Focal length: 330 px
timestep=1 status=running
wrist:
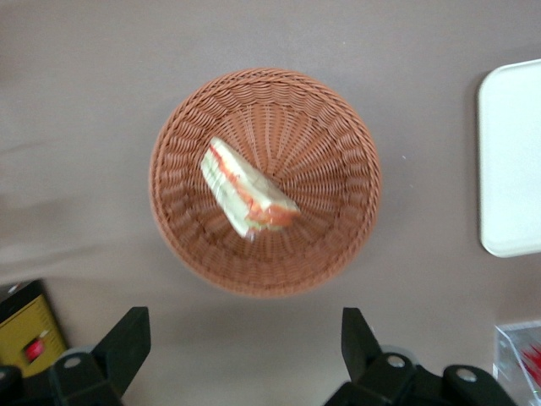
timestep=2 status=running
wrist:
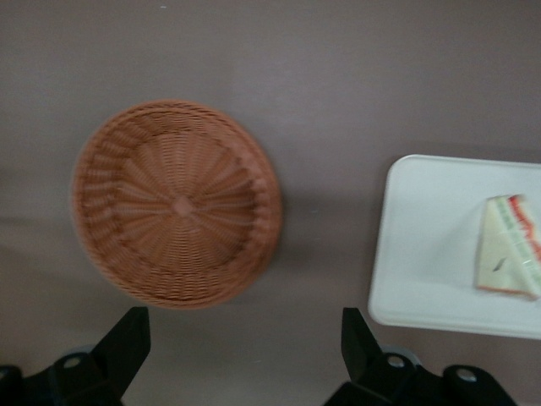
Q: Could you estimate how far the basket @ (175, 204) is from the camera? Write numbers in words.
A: Four hundred ninety-two millimetres.
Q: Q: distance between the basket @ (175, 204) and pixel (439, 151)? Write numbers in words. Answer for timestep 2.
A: Three hundred ninety-three millimetres.
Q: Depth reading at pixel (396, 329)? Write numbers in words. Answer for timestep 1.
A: Five hundred twenty-five millimetres.
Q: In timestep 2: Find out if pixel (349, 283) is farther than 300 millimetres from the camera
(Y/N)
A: Y.
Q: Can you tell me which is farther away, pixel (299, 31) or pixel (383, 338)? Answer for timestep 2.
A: Pixel (383, 338).
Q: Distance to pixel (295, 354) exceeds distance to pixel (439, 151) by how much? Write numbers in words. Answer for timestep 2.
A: Seventy-six millimetres.
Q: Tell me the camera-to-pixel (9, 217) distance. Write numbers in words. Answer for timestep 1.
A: Four hundred eighty-five millimetres.
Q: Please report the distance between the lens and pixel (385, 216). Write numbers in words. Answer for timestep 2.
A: Four hundred eighty-seven millimetres.
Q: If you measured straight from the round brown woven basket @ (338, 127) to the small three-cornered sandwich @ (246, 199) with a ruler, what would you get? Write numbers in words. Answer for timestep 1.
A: One hundred fifty-seven millimetres.
